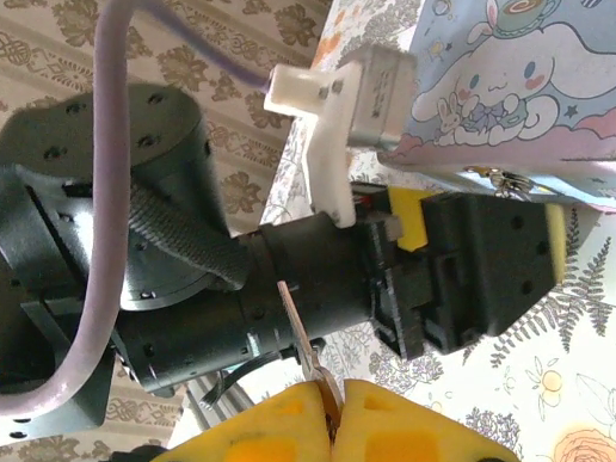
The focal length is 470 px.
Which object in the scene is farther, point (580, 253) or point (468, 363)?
point (468, 363)

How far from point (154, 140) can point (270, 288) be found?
0.074 m

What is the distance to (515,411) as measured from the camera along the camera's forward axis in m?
0.244

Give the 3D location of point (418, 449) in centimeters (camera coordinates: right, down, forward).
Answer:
(1.7, 3.3, 7.0)

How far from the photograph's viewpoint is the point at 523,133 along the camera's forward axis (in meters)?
0.202

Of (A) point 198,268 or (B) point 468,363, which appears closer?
(A) point 198,268

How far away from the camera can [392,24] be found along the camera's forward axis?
1.627 ft

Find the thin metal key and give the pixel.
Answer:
(303, 332)

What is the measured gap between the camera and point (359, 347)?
0.377 metres

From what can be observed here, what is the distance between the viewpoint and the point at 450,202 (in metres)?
0.179

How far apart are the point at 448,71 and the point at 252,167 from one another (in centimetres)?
50.1

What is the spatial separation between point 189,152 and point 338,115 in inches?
3.10

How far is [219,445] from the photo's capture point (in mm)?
69

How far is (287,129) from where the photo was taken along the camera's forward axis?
2.464 feet

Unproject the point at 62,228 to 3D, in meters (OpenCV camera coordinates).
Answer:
(-0.072, -0.001, 0.138)

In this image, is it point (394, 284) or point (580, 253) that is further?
point (580, 253)

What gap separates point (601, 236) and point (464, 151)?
0.274 ft

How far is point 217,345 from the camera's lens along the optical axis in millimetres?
179
